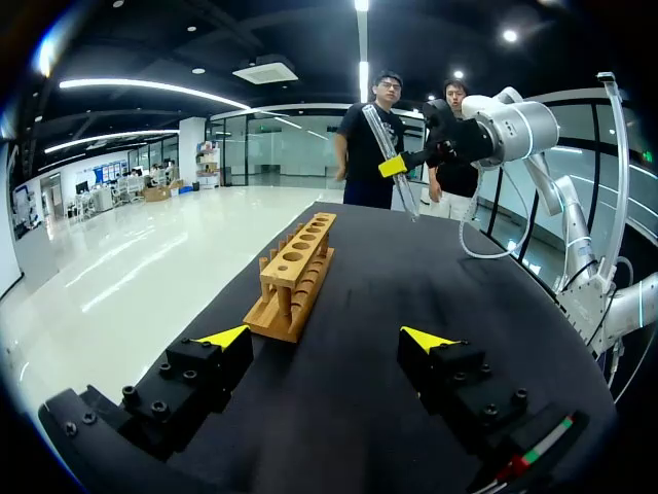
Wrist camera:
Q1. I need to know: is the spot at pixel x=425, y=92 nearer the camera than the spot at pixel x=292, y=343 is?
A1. No

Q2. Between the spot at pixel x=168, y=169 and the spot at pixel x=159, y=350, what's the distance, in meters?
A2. 6.30 metres

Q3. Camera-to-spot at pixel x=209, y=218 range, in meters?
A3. 3.39 metres

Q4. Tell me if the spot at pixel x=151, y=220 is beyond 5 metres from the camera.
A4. No

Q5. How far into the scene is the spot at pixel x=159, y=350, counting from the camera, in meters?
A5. 0.93 metres

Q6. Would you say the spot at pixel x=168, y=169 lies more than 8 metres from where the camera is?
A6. No

